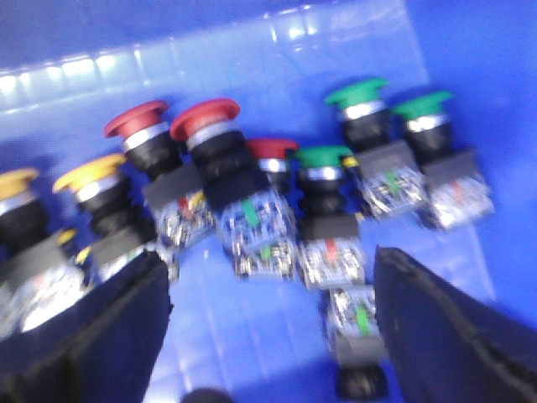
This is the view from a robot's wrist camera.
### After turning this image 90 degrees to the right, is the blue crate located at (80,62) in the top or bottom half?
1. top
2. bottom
1

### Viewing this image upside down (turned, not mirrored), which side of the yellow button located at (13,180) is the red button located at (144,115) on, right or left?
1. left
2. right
1

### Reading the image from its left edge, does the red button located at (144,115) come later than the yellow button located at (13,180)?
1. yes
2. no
1

